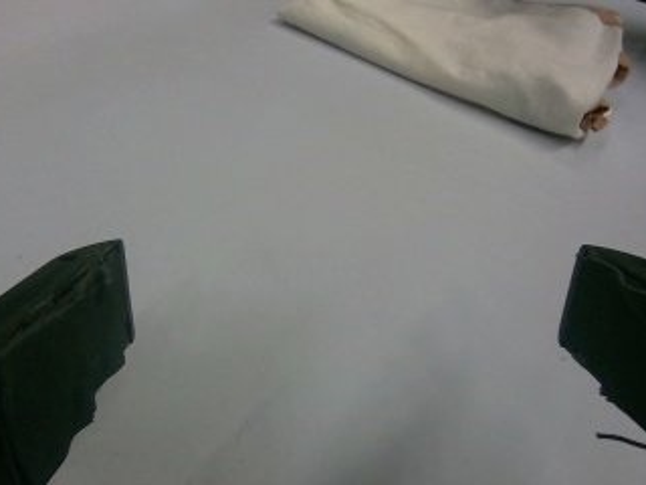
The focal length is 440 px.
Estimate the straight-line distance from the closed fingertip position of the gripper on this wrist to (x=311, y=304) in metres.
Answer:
0.05

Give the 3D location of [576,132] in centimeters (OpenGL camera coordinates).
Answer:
(14.2, 6.2, -25.1)

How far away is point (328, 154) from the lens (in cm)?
21.9

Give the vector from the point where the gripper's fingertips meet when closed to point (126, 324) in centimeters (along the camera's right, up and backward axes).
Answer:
(-4.3, -0.8, 3.0)

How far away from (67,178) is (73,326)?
0.471 feet

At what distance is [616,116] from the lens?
28.9 centimetres

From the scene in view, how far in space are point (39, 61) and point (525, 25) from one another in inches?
11.81

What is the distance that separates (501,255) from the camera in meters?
0.19

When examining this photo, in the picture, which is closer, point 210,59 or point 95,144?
point 95,144

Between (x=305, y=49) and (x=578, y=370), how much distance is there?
24.6cm

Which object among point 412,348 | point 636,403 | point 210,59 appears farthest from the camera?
point 210,59

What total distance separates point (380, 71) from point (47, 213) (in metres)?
0.21

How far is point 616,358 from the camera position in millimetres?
78

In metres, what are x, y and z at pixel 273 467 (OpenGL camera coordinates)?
(-0.014, -0.063, -0.122)

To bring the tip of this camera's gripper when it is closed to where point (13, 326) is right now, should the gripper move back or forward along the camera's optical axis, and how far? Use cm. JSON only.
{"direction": "back", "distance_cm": 5.6}

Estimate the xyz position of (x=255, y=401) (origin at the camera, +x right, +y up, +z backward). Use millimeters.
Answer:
(-21, -49, -133)

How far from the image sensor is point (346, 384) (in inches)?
5.54

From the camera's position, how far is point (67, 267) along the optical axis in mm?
75

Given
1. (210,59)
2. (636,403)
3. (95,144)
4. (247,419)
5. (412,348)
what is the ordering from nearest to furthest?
1. (636,403)
2. (247,419)
3. (412,348)
4. (95,144)
5. (210,59)

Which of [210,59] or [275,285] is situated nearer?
[275,285]

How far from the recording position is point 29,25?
0.27 metres

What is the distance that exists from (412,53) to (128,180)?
20.0cm

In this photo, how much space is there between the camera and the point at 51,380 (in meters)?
0.06

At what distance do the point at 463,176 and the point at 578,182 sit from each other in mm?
63

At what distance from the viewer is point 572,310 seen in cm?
8.8

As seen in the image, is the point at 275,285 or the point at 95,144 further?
the point at 95,144

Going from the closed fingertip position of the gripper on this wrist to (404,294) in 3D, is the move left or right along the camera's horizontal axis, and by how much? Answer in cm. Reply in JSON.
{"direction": "right", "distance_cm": 2.6}
